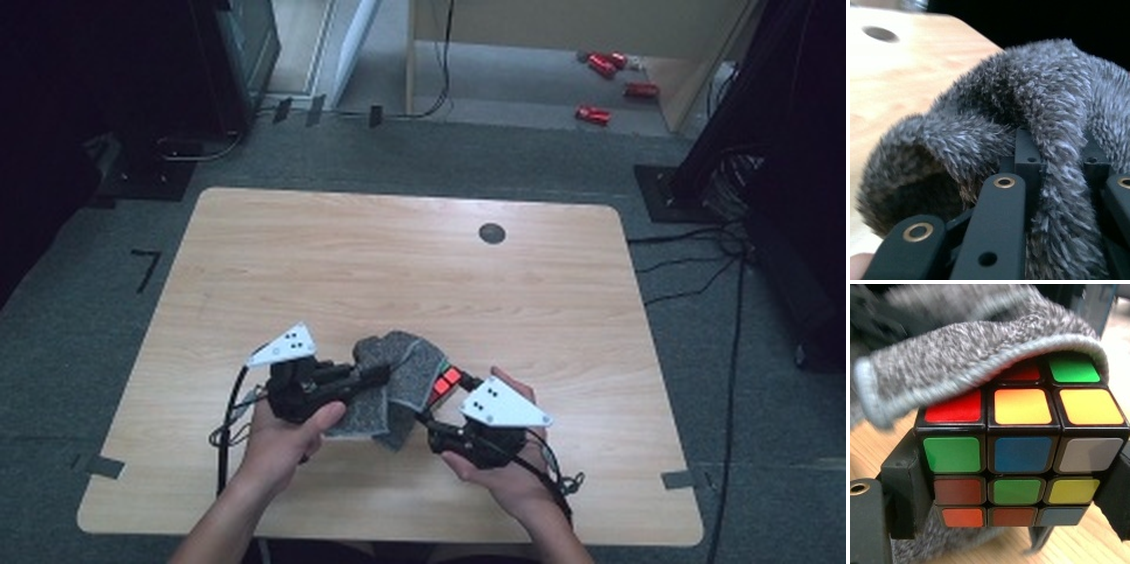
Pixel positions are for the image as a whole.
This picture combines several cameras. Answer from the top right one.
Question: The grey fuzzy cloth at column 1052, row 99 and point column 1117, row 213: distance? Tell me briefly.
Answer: 4.6 cm

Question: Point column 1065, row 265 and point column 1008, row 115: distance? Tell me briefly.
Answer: 6.6 cm

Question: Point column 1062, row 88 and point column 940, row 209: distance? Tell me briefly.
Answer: 9.1 cm

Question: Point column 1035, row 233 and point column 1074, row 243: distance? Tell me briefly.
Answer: 1.3 cm

